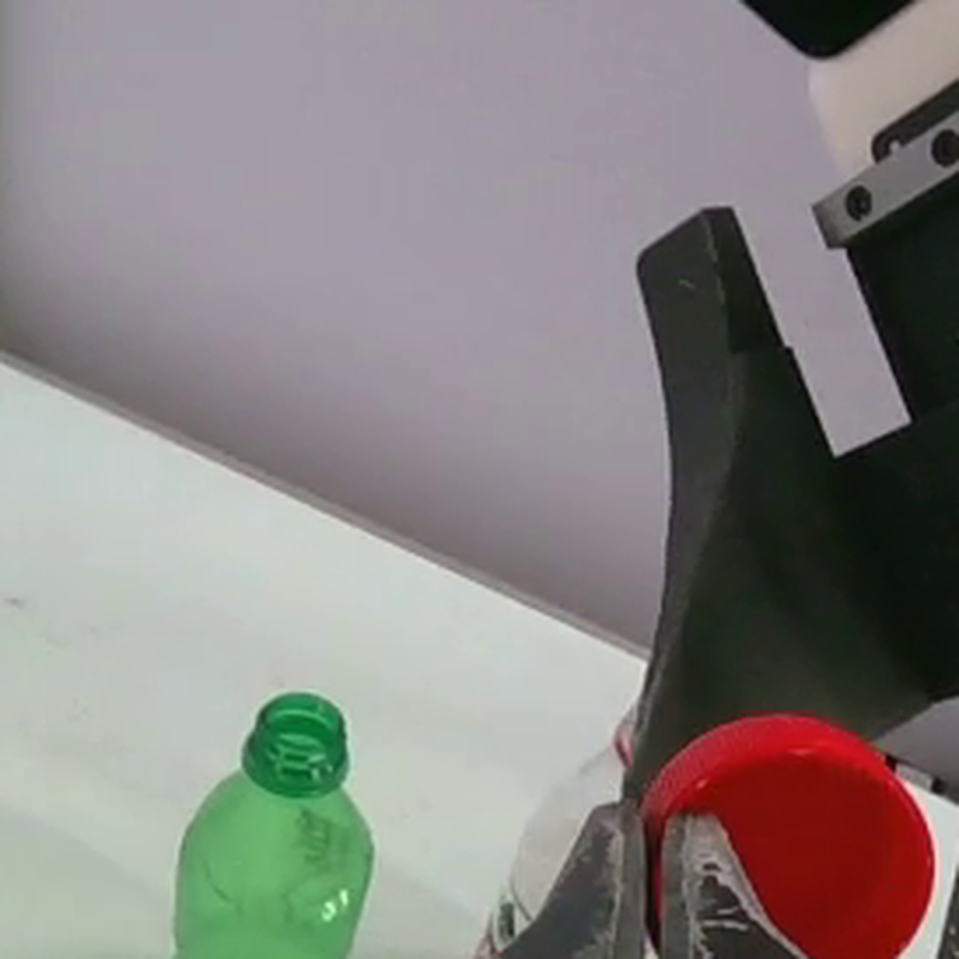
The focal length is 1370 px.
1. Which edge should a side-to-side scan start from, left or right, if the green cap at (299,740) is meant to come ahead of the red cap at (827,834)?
Left
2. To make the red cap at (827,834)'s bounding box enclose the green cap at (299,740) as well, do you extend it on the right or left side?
Left
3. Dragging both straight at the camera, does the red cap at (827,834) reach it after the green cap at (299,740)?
No
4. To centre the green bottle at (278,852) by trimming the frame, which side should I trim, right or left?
Right
